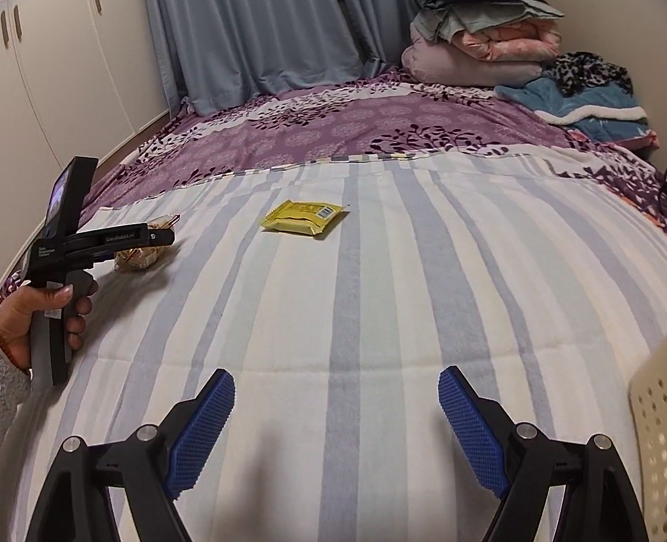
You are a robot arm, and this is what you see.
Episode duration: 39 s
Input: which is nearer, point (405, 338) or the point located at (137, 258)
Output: point (405, 338)
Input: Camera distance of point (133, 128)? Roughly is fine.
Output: 978 mm
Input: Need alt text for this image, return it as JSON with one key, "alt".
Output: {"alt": "Gripper camera view of a striped sheet with a yellow packet on it and a hand holding a black device at the left"}
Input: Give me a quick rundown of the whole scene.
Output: A bed covered with a striped sheet over purple patterned bedding fills most of the view, with a yellow packet lying on it. At the left, a hand holds a black gripper-like device next to another small wrapped item, and two gripper fingers with blue pads show at the bottom. Blue-grey curtains, pale cupboard doors and a pile of folded fabrics are in the background.
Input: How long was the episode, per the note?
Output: The episode lasted 39 s.
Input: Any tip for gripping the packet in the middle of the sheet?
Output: Close gently on its sides so the soft wrapper and contents don't get crushed.
